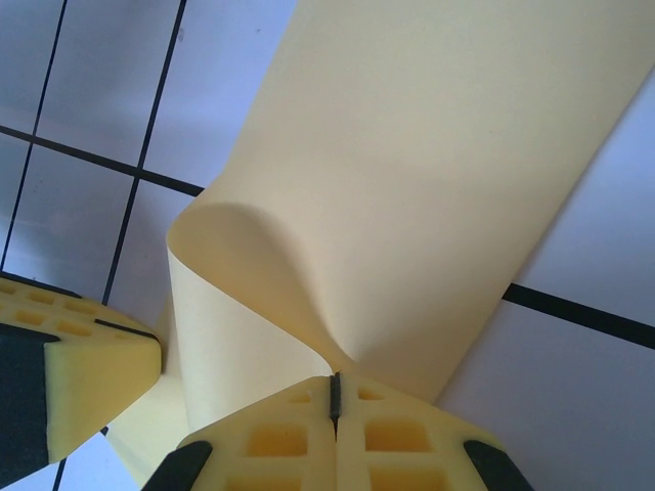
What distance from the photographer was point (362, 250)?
106 millimetres

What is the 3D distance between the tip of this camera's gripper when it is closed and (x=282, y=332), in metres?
0.024

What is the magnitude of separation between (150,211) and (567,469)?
14.9 cm

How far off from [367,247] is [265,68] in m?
0.070

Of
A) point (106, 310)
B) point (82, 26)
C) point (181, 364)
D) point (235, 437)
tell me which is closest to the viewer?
point (235, 437)

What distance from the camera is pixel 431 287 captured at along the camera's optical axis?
96mm

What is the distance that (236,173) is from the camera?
132 millimetres

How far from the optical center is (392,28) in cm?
10.7

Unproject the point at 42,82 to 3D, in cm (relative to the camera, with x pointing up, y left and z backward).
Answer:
(8.9, 15.1, -21.2)

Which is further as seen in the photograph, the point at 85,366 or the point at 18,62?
the point at 18,62

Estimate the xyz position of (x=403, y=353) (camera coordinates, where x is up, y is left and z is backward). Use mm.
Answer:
(-25, -18, -97)

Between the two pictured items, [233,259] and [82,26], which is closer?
[233,259]

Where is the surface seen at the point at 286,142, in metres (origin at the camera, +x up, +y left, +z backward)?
(0.032, 0.012, -0.123)

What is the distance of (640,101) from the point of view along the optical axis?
7.8 cm

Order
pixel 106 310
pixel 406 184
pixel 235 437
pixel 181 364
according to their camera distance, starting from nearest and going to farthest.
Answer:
pixel 235 437 → pixel 406 184 → pixel 181 364 → pixel 106 310

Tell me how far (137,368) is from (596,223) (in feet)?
0.438

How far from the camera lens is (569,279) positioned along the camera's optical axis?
8.2cm

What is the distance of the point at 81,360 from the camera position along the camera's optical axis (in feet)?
0.365

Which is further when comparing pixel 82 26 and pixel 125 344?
pixel 82 26

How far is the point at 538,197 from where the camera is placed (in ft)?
0.281

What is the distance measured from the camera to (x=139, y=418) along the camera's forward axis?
0.147 m

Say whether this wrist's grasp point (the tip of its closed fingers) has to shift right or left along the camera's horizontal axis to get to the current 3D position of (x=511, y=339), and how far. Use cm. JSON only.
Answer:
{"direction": "right", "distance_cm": 3.7}

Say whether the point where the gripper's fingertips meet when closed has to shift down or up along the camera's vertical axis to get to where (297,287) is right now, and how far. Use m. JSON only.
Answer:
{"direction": "up", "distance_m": 0.024}

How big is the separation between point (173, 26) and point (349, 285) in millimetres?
129

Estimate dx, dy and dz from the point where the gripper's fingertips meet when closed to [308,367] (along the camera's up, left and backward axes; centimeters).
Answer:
(0.4, 0.7, -1.2)

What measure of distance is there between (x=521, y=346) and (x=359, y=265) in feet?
0.137

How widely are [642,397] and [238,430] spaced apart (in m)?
0.073
